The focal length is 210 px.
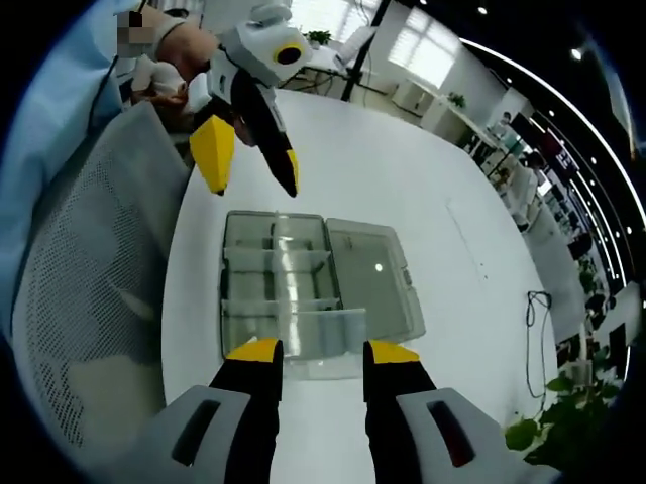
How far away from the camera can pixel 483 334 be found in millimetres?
303

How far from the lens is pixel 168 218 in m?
0.251

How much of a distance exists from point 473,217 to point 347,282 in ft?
1.673

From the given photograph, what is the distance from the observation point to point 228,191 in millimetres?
295

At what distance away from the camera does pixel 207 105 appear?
0.092 m

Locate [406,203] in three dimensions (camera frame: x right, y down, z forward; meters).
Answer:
(0.172, -0.091, 0.416)

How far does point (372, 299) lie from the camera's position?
0.246m

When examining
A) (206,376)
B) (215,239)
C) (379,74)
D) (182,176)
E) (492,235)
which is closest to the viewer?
(206,376)

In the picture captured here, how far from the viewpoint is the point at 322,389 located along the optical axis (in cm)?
19.6

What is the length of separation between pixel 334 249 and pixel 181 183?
259 mm

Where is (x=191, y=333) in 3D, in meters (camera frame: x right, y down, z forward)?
(-0.142, 0.093, 0.183)

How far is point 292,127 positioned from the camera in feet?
1.460

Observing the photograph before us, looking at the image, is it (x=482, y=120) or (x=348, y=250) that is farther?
(x=482, y=120)

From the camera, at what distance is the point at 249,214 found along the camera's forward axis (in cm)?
23.2

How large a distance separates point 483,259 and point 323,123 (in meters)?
0.543

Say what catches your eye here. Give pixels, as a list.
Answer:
- clear divider (303, 328)

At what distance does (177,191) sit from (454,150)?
3.655 ft

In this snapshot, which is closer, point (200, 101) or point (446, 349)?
point (200, 101)
